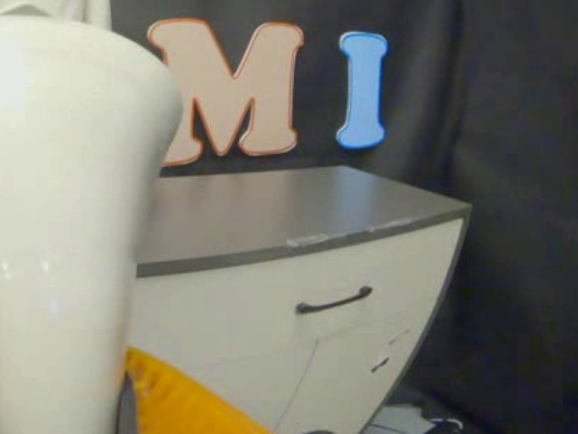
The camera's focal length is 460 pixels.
Estimate the distance that separates point (256, 431) and point (221, 294).
a) 22.1 cm
b) 35.2 cm
b)
how far away is point (305, 83) from the camera in this shot
a) 28.7 cm
b) 97.1 cm
c) 52.8 cm
b)
How far is point (263, 417) from me, looking through this camera?
a) 20.9 cm
b) 97.1 cm
c) 34.9 cm
d) 58.2 cm
d)
Quick sanity check: point (315, 95) more than 160 cm out from the camera?
a) Yes
b) No
b)
In this picture, how far from the camera is point (276, 359)?
a) 24.7 cm
b) 114.8 cm
c) 53.3 cm
c)
